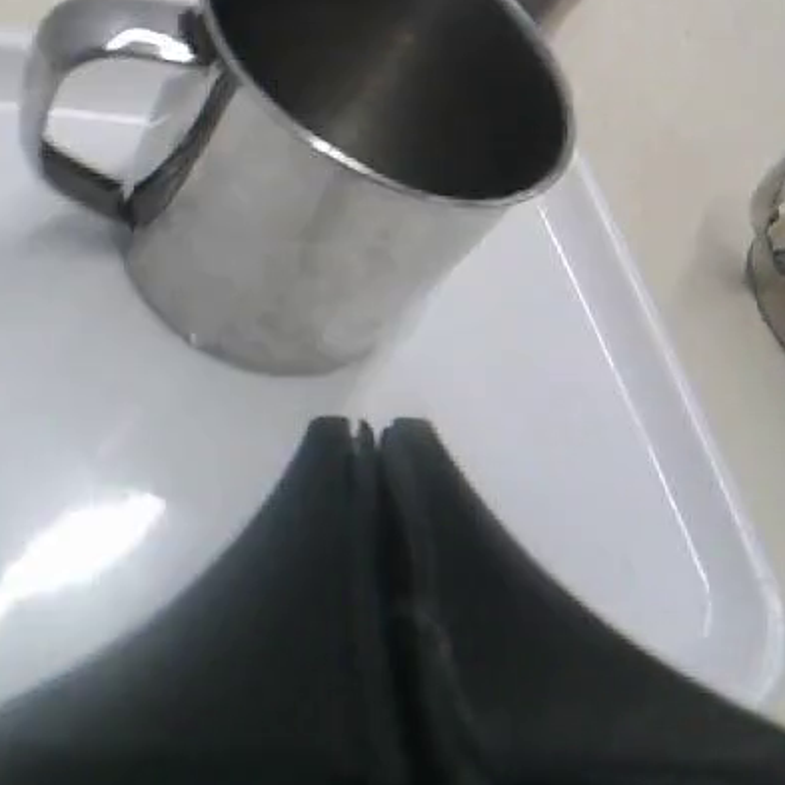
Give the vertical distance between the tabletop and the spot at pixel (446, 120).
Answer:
5.8 cm
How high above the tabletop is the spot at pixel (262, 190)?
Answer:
6.6 cm
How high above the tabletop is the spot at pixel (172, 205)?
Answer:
4.4 cm
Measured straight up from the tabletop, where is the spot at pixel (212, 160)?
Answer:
6.4 cm
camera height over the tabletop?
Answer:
20.8 cm
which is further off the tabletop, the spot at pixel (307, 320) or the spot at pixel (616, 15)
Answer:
the spot at pixel (307, 320)
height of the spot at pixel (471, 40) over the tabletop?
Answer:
7.6 cm
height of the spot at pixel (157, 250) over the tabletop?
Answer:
2.8 cm
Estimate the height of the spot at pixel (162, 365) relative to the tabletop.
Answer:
0.0 cm
